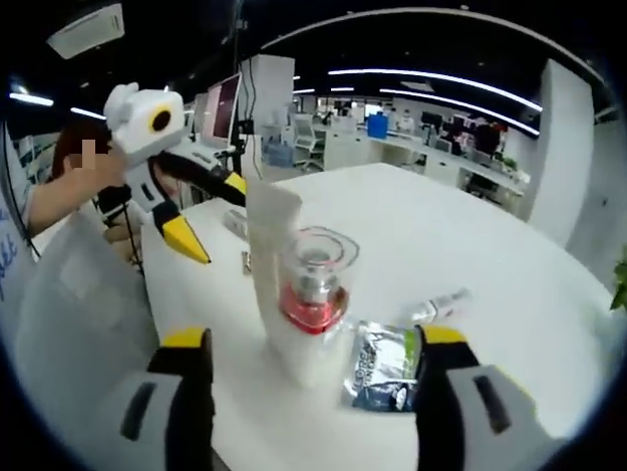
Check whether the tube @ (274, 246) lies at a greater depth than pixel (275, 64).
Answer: nope
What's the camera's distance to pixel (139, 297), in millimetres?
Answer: 244 millimetres
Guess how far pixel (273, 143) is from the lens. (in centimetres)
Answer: 354.5 centimetres
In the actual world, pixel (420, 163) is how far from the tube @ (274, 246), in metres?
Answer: 4.824 metres
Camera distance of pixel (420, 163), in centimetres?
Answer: 401.3 centimetres
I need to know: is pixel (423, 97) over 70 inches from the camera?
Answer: yep
